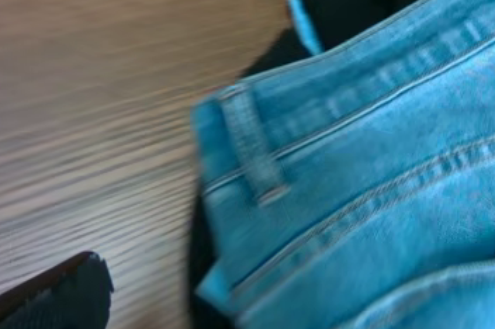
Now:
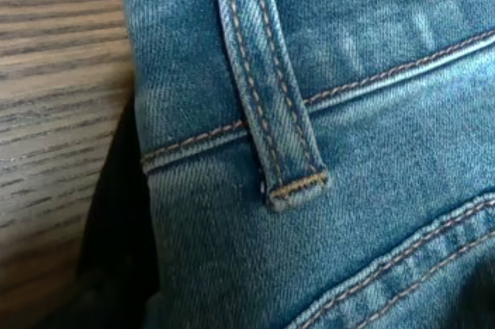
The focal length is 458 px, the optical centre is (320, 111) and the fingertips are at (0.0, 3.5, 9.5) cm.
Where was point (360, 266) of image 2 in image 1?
[303, 230]
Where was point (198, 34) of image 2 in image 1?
[219, 132]
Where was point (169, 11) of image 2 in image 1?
[207, 124]
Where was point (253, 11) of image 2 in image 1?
[243, 117]
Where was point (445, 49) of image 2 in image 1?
[345, 117]
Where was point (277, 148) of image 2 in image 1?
[256, 178]
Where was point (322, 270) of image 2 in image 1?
[286, 233]
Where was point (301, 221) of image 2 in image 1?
[272, 211]
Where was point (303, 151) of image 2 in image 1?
[269, 178]
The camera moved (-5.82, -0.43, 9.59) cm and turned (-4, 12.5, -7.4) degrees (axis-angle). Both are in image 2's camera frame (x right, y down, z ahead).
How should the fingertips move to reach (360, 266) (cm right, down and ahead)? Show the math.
Same point in image 1: (303, 230)
Lens distortion: small
Without the rotation = (303, 230) rotated by (4, -12.5, 7.4) degrees = (188, 190)
Disparity in x = 188 - 360 = -172 px
Pixels from centre = 188 - 320 = -132 px
Depth = (focal length · move right - pixels from centre · move ahead) / disparity = (458 · (-5.82) - (-132) · 9.59) / (-172) = (-2665.56 - (-1265.88)) / (-172) = -1399.68 / (-172) = 8.1 cm
Right of the camera = (x - centre x) · depth / focal length = (360 - 320) · 8.1 / 458 = 0.7 cm
Down from the camera = (y - centre y) · depth / focal length = (266 - 111) · 8.1 / 458 = 2.7 cm
Offset = (right, down, depth) - fingertips = (0.7, 2.7, 8.1) - (0.0, 3.5, 9.5) = (0.7, -0.8, -1.4) cm
Would the fingertips close on that exact spot? maybe
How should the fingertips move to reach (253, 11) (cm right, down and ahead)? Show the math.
Same point in image 1: (243, 117)
Lens distortion: small
Without the rotation = (243, 117) rotated by (4, -12.5, 7.4) degrees = (136, 67)
Disparity in x = 136 - 253 = -117 px
Pixels from centre = 136 - 320 = -184 px
Depth = (focal length · move right - pixels from centre · move ahead) / disparity = (458 · (-5.82) - (-184) · 9.59) / (-117) = (-2665.56 - (-1764.56)) / (-117) = -901 / (-117) = 7.7 cm
Right of the camera = (x - centre x) · depth / focal length = (253 - 320) · 7.7 / 458 = -1.1 cm
Down from the camera = (y - centre y) · depth / focal length = (11 - 111) · 7.7 / 458 = -1.7 cm
Offset = (right, down, depth) - fingertips = (-1.1, -1.7, 7.7) - (0.0, 3.5, 9.5) = (-1.1, -5.2, -1.8) cm
Would the fingertips close on that exact spot? no
